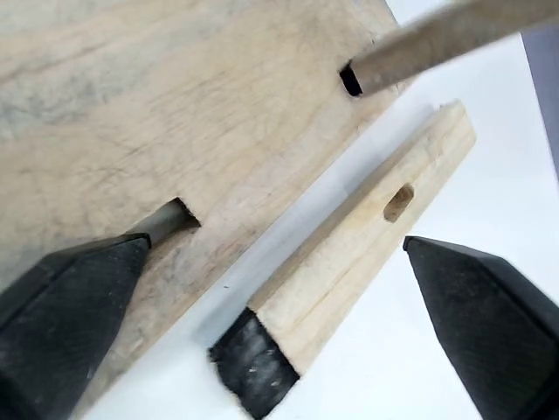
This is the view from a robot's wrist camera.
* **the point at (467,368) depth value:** 6.8 cm
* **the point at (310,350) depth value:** 10.5 cm
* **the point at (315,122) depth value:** 12.9 cm
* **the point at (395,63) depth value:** 12.5 cm
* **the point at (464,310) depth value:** 6.9 cm
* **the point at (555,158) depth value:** 32.0 cm
